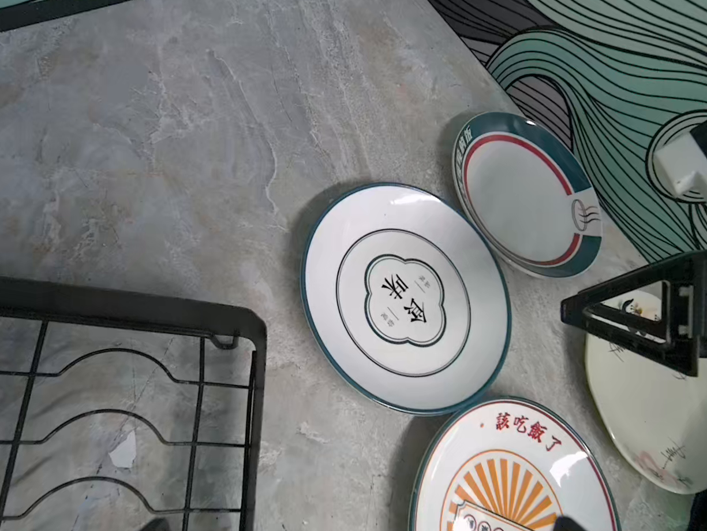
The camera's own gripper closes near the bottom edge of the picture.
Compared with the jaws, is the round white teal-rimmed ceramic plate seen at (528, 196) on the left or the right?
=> right
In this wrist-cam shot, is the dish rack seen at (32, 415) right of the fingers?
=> nope
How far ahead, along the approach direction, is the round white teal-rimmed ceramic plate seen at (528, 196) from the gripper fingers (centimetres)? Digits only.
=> 39.2
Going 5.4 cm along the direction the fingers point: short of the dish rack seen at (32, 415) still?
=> yep
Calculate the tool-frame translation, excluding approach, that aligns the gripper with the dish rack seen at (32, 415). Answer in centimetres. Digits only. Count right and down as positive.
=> (-19.5, 6.9)
